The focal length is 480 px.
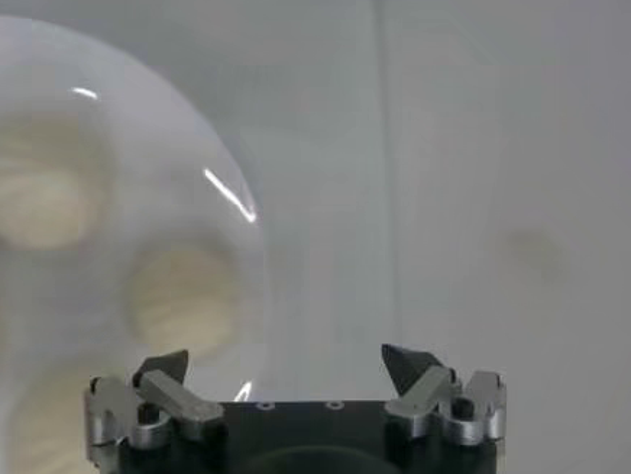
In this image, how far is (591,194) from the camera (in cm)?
42.7

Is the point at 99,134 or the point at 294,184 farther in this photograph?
the point at 294,184

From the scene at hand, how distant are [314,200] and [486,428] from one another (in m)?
0.321

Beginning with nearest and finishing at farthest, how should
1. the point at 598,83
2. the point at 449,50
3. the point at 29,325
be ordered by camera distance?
the point at 29,325 < the point at 598,83 < the point at 449,50

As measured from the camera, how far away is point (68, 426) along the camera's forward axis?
0.893 ft

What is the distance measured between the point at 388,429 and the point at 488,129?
39.9cm

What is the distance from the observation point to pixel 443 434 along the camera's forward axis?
6.14 inches

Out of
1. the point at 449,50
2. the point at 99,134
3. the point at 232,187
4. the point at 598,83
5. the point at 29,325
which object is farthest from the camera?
the point at 449,50

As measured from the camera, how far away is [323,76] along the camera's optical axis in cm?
48.6

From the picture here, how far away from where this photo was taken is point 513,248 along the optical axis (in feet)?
1.527

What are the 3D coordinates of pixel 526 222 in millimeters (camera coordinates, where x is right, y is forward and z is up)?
(192, 459, 13)

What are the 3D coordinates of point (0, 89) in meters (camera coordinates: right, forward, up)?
(-0.183, 0.260, 0.086)

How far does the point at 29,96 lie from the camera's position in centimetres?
27.2

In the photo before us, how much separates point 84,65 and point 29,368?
0.189m

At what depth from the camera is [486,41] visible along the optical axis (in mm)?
493

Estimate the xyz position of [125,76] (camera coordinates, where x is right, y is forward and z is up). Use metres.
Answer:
(-0.128, 0.310, 0.108)

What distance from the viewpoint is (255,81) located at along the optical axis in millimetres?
421

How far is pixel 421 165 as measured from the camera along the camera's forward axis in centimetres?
53.2

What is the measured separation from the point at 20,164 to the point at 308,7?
0.330m

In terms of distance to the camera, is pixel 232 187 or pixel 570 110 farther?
pixel 570 110

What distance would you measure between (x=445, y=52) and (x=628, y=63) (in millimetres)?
167

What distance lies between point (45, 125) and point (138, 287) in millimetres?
119

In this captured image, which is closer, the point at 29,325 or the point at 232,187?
the point at 29,325
